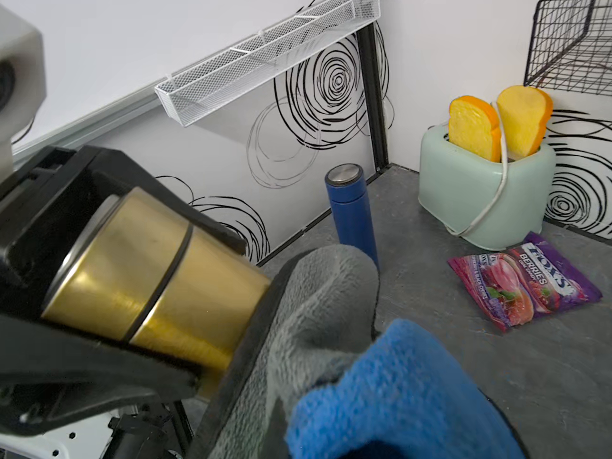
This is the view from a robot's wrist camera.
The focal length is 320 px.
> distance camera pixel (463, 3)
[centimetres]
55.8 centimetres
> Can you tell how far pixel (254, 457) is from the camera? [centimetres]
9.7 centimetres
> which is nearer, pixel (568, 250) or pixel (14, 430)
pixel (14, 430)
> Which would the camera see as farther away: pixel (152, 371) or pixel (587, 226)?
pixel (587, 226)
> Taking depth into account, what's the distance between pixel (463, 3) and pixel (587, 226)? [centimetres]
44.0 centimetres
